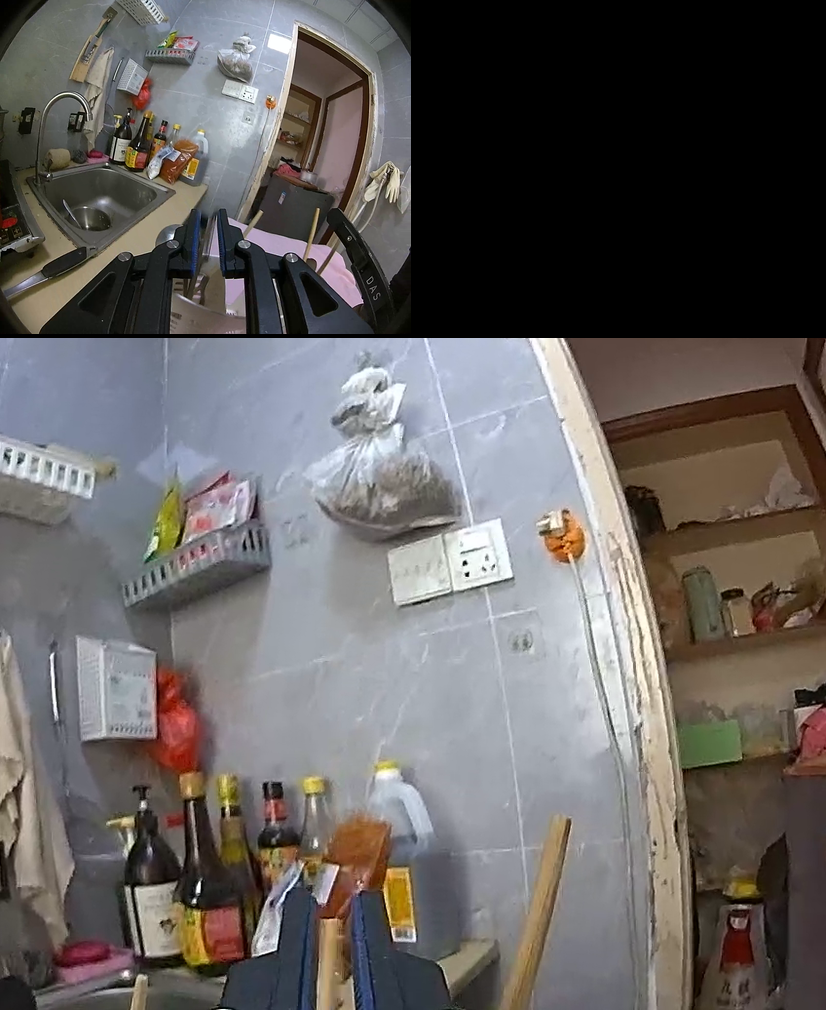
<question>From this vantage point, how far off is point <62, 610>?
[A] 826 mm
[B] 3092 mm
[C] 1992 mm
[D] 1283 mm</question>
<answer>A</answer>
<question>Give me the range from the camera to point <818, 596>.
[A] 2470 mm
[B] 1677 mm</question>
<answer>B</answer>
<question>What's the 3D distance point <62, 610> to point <205, 651>?
[A] 921 mm
[B] 140 mm
[C] 491 mm
[D] 262 mm</question>
<answer>D</answer>
<question>what depth is point <203, 723> at
[A] 981 mm
[B] 1789 mm</question>
<answer>A</answer>
<question>the camera and point <402, 382> less than 1300 mm apart?
[A] No
[B] Yes</question>
<answer>B</answer>
<question>is point <58, 777> closer than 400 mm to the camera
[A] No
[B] Yes</question>
<answer>A</answer>
<question>Could you estimate how far point <767, 573> is from the camera?
[A] 1803 mm
[B] 3908 mm
[C] 8470 mm
[D] 18358 mm</question>
<answer>A</answer>
